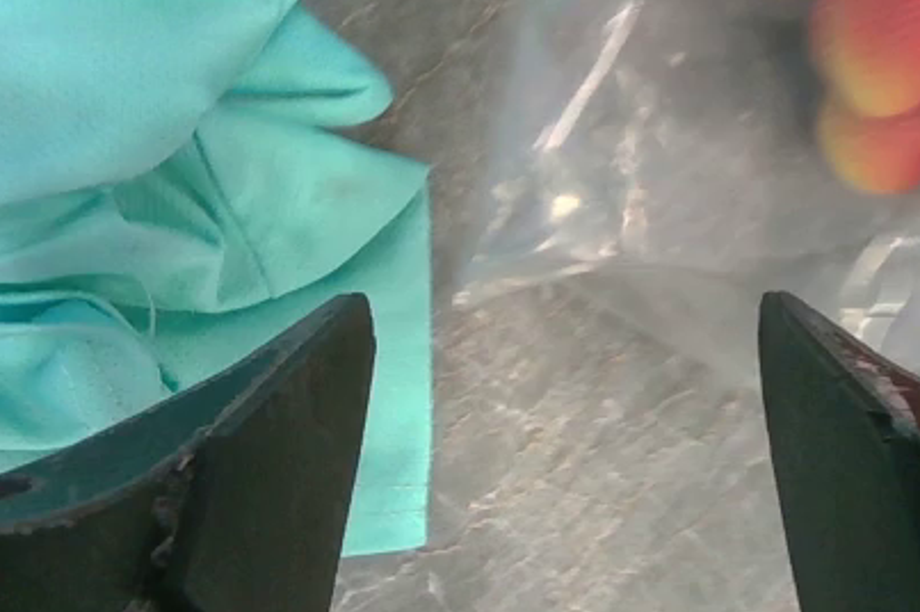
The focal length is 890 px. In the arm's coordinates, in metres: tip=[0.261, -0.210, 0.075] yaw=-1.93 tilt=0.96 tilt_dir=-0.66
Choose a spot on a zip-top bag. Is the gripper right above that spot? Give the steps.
Zip-top bag: pixel (745, 199)
Spot straight below the gripper: (451, 284)
Error right in the image ≈ 0.081 m
Error up in the image ≈ 0.020 m
Image right, in the arm's axes = (cos(yaw), sin(yaw)) = (cos(-1.93), sin(-1.93)) = (-0.352, -0.936)
Image up, in the arm's axes = (-sin(yaw), cos(yaw)) = (0.936, -0.352)
Move = error right · image right + error up · image up = 0.081 · (-0.352, -0.936) + 0.020 · (0.936, -0.352) = (-0.010, -0.083) m
Goal = tip + move = (0.261, -0.210) + (-0.010, -0.083) = (0.251, -0.293) m
Distance to move = √((-0.010)² + (-0.083)²) = 0.084 m
Lined up (within 0.02 m)? 0.084 ≥ 0.02, so no
